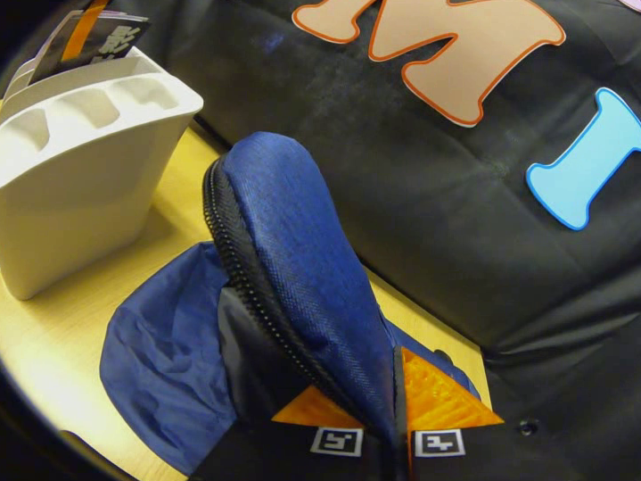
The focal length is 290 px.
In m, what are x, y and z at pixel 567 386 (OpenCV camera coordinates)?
(0.583, 0.447, 0.429)

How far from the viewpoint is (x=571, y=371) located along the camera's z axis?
43.0cm

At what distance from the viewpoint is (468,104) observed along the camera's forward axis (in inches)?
12.79

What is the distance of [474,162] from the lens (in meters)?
0.361

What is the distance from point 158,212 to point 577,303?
730 millimetres

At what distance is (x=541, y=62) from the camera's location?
250 mm

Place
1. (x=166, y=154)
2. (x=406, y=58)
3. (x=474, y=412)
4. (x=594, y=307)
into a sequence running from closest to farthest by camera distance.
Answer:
1. (x=474, y=412)
2. (x=166, y=154)
3. (x=406, y=58)
4. (x=594, y=307)

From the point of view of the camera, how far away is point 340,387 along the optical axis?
82 mm

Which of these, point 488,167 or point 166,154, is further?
point 488,167

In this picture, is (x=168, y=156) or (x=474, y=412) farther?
(x=168, y=156)

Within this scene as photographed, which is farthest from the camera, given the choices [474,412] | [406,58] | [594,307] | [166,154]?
[594,307]

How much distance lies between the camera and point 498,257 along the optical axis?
407 millimetres

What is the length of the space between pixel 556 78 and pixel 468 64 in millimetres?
151

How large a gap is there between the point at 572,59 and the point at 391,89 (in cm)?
31.6

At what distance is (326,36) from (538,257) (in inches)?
21.38

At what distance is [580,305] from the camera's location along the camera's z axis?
378mm

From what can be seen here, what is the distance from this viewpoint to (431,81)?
326 millimetres

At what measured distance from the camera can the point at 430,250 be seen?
0.446 m

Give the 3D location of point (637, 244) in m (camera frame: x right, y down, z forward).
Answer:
(0.585, 0.016, 0.285)

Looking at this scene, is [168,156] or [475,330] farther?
[475,330]

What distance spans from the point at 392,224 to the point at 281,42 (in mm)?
406

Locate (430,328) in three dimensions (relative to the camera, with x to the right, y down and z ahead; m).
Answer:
(0.194, 0.188, 0.476)

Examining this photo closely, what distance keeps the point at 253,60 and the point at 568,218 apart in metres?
0.629
